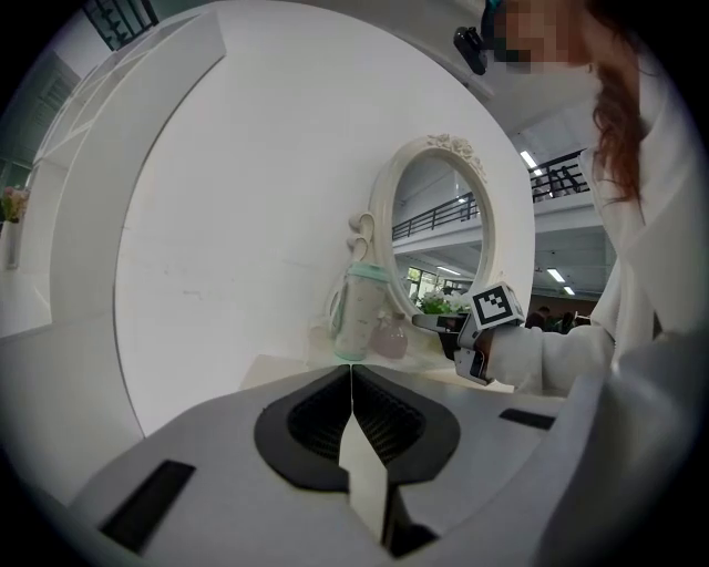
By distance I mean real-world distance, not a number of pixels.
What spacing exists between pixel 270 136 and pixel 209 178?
19.7 cm

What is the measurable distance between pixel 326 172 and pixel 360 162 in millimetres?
103

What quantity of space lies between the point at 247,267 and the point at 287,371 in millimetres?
265

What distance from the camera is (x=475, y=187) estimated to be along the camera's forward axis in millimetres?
506

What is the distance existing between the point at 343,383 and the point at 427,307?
45.9 cm

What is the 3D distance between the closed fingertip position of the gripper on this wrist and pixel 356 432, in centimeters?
21.3

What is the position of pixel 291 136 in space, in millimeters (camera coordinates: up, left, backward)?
(401, 164, -353)

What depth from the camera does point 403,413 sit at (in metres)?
0.061

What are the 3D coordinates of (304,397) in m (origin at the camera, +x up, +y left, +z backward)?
(-0.052, 0.022, -0.066)

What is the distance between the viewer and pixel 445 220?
19.65 inches

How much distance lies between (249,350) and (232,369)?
0.266ft

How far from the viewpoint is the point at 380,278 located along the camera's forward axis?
0.304m

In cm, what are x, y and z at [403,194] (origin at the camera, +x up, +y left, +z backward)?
(26.4, -15.1, -44.6)

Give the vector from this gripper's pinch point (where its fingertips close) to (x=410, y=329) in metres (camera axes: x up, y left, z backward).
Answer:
(-0.079, -0.160, -0.352)

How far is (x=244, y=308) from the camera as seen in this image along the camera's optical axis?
0.363m

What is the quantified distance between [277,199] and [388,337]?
1.408ft

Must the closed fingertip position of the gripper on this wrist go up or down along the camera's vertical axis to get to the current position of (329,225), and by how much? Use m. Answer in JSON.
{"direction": "up", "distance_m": 0.200}

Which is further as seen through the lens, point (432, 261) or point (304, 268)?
point (432, 261)

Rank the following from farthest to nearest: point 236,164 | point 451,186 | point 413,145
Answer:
point 451,186 → point 413,145 → point 236,164

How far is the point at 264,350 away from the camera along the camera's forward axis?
38.1 cm

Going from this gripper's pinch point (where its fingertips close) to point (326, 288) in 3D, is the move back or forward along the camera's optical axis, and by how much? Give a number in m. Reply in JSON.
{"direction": "forward", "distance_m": 0.305}

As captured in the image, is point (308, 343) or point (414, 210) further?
point (414, 210)

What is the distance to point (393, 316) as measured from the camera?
1.266 feet

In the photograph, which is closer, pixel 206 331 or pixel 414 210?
pixel 206 331

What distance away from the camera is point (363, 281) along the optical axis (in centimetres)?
30.2

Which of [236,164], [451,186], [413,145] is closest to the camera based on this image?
[236,164]

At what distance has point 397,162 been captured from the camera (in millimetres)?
401
